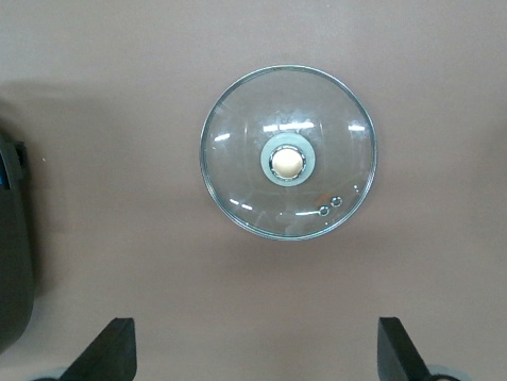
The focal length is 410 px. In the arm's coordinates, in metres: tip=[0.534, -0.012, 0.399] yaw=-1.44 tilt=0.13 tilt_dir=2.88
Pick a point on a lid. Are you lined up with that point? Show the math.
Lid: pixel (288, 155)
Spot straight below the gripper: (289, 162)
Error right in the image ≈ -0.001 m
Error up in the image ≈ 0.008 m
Image right, in the arm's axes = (cos(yaw), sin(yaw)) = (cos(-1.44), sin(-1.44)) = (0.130, -0.991)
Image up, in the arm's axes = (-sin(yaw), cos(yaw)) = (0.991, 0.130)
Move = error right × image right + error up × image up = -0.001 × (0.130, -0.991) + 0.008 × (0.991, 0.130) = (0.008, 0.002) m
New position = tip + move = (0.534, -0.012) + (0.008, 0.002) = (0.542, -0.010) m
Distance to move = √(0.008² + 0.002²) = 0.008 m
Lined up (within 0.02 m)? 0.008 < 0.02, so yes
